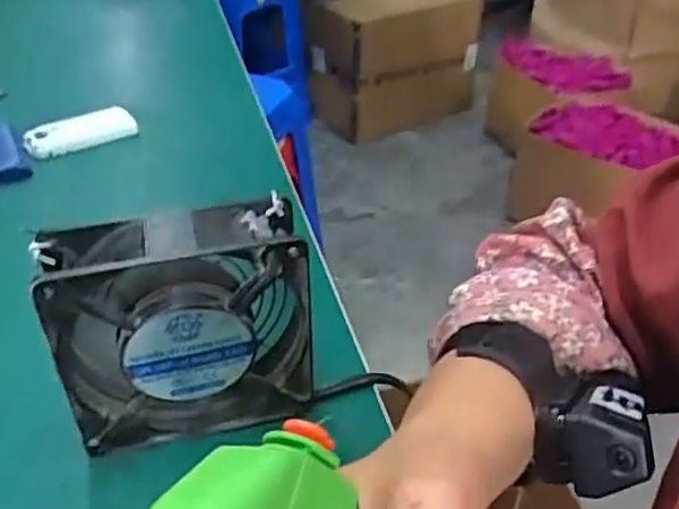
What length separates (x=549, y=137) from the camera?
172.0 cm

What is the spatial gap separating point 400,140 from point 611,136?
72.8cm

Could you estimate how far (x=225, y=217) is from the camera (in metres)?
0.332

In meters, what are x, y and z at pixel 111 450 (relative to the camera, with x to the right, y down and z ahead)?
(-0.118, 0.101, 0.360)

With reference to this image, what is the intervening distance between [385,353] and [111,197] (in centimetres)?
110.3

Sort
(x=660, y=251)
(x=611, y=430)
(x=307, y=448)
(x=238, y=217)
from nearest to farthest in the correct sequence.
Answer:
(x=307, y=448) → (x=611, y=430) → (x=660, y=251) → (x=238, y=217)

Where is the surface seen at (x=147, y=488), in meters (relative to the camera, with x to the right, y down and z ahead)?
(-0.100, 0.121, 0.363)

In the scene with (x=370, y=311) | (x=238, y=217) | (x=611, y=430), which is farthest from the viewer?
(x=370, y=311)

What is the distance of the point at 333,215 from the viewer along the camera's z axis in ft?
6.079

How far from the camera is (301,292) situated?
0.335m

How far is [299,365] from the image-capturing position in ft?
1.205

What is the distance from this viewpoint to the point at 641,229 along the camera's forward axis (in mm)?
317

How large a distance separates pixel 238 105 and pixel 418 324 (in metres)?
0.861

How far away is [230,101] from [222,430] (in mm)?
738

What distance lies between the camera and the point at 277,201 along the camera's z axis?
0.333 m

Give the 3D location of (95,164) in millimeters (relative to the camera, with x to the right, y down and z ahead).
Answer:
(-221, -82, 634)

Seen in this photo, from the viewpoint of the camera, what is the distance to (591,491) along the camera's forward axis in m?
0.271

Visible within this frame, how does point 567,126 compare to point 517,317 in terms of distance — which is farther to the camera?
point 567,126

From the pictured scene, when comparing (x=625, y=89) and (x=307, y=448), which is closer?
(x=307, y=448)

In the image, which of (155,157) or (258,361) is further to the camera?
(155,157)

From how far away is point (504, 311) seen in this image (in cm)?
32.3

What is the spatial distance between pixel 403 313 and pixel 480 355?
143.6cm

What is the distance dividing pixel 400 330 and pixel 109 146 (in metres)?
1.168
